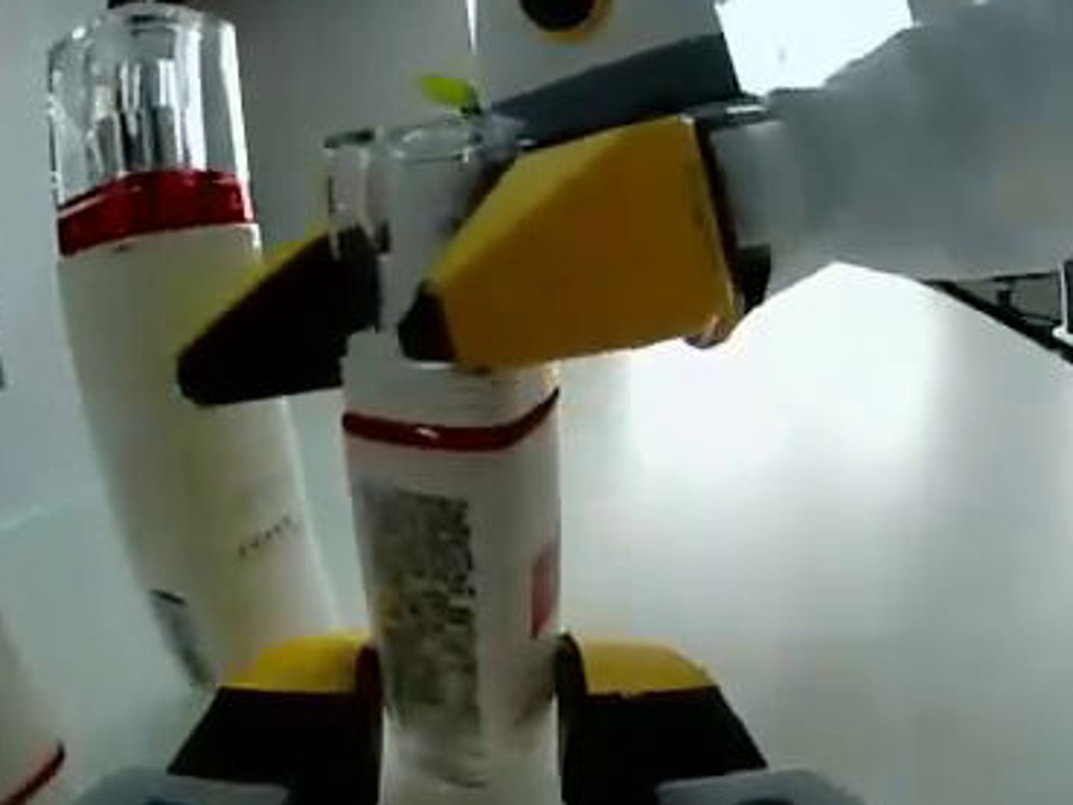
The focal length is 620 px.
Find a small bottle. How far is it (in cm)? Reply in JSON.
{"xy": [455, 457], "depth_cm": 7.5}
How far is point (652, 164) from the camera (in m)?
0.065
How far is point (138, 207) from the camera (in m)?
0.106
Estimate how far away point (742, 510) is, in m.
0.204
